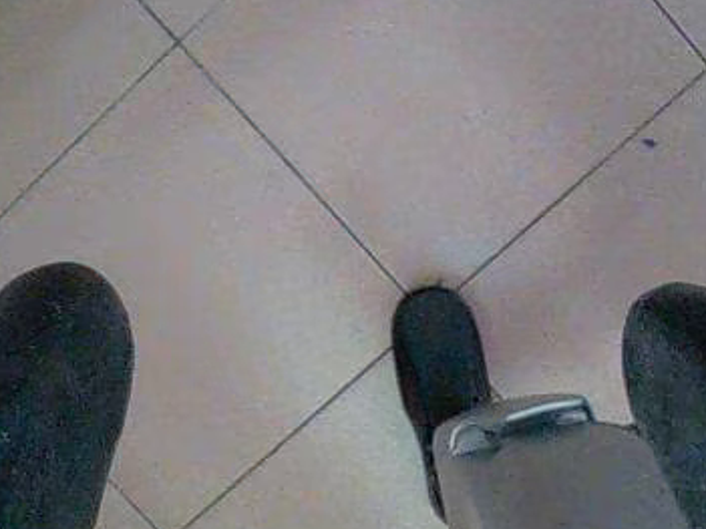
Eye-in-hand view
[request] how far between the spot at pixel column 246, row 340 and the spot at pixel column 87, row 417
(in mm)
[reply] Estimated: 571 mm.
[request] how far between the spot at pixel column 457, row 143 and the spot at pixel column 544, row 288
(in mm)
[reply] Estimated: 132 mm.
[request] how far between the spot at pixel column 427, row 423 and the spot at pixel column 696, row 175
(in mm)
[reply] Estimated: 277 mm.
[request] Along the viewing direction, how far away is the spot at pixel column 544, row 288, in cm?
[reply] About 64.7 cm from the camera.
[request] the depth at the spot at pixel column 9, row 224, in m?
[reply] 0.645 m or so.
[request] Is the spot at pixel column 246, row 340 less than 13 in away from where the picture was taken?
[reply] nope
